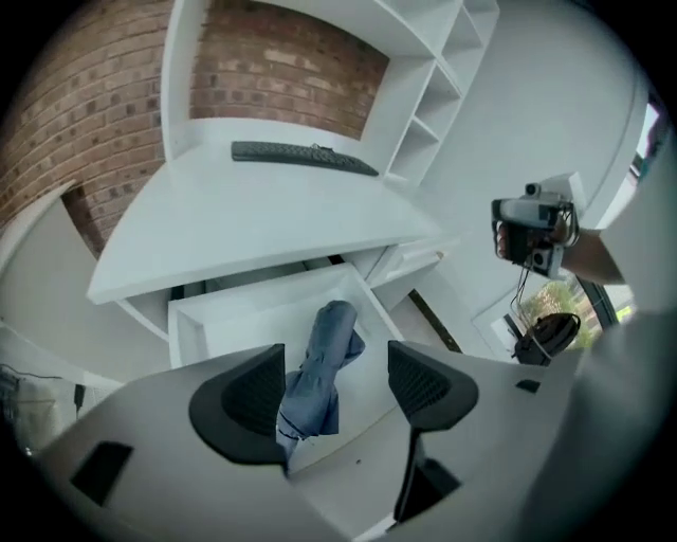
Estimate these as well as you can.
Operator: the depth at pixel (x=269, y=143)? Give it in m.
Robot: 0.363 m
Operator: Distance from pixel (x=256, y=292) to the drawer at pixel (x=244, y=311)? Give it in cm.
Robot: 5.4 cm
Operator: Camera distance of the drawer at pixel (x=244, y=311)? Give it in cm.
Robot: 26.4 cm
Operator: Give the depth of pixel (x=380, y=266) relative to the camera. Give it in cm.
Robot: 31.0 cm
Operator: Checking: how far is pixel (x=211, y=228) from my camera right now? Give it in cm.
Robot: 14.3 cm
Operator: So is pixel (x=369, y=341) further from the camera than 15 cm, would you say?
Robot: Yep
